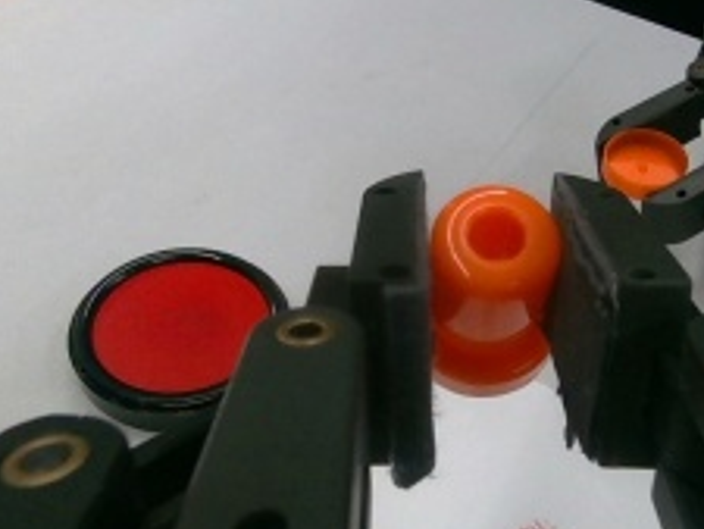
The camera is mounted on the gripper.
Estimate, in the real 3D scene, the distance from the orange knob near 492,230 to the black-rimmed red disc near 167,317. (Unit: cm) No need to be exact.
roughly 15cm
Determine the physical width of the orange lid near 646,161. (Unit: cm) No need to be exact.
roughly 3cm
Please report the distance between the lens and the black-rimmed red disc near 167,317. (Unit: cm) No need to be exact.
roughly 22cm
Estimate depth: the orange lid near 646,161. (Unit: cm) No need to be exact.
roughly 22cm
